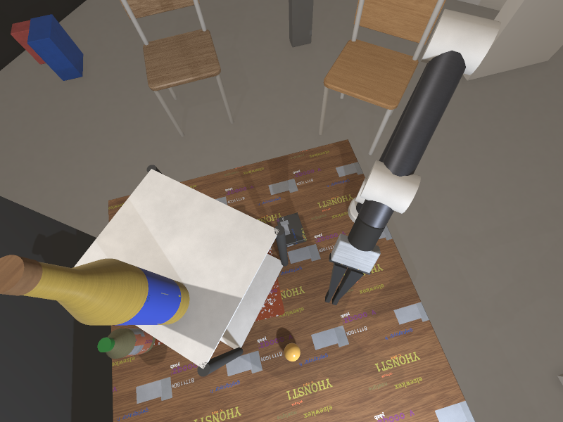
whats closer to the camera the bottle at [98, 290] or the ball at [292, 352]

The bottle.

whats closer to the camera the box at [292, 229] or the point at [252, 55]

The box at [292, 229].

whats closer to the camera the point at [286, 226] or the point at [67, 240]

The point at [286, 226].

whats closer to the camera the point at [157, 337] or the point at [412, 371]

The point at [157, 337].

whats closer to the camera the point at [443, 91] or the point at [424, 238]

The point at [443, 91].

Now find how far the bottle at [98, 290] is from the box at [292, 229]. A rough figure will do.

59 centimetres.

